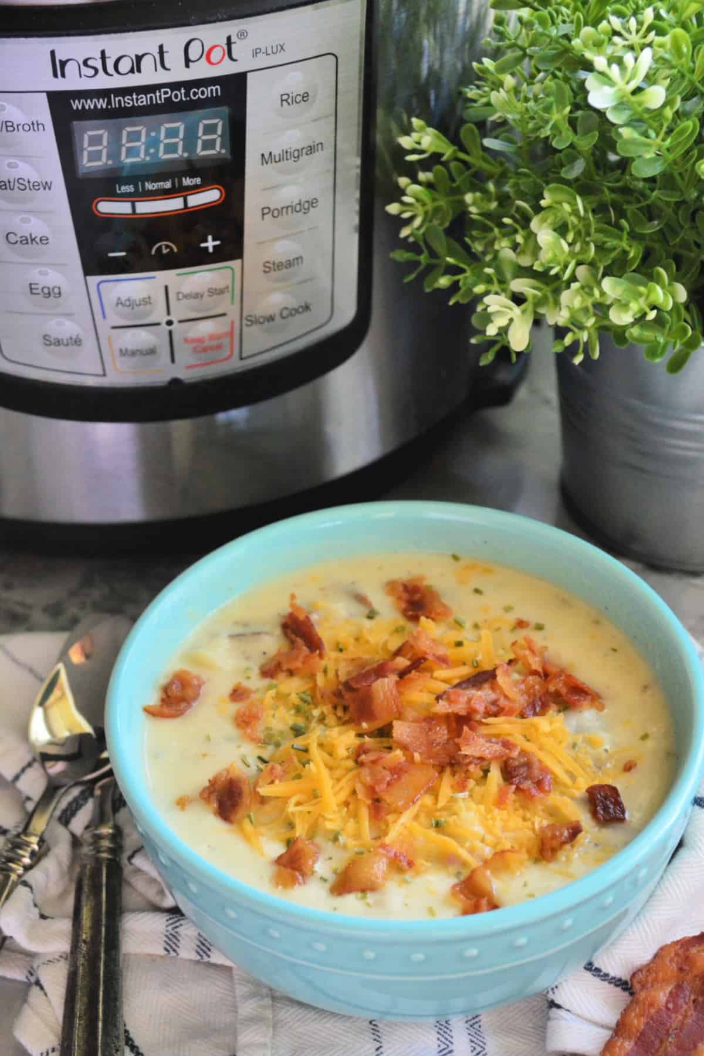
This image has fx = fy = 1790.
How long is the digital display screen physically?
[A] 1.9 inches [B] 0.9 inches

[A]

The www.instantpot.com text near x=146, y=97 — how long is it?
[A] 1.8 inches [B] 0.9 inches [C] 0.4 inches

[A]

Estimate the actual length of the instant pot logo text near x=144, y=60.
[A] 2.2 inches [B] 4.3 inches [C] 1.1 inches

[A]

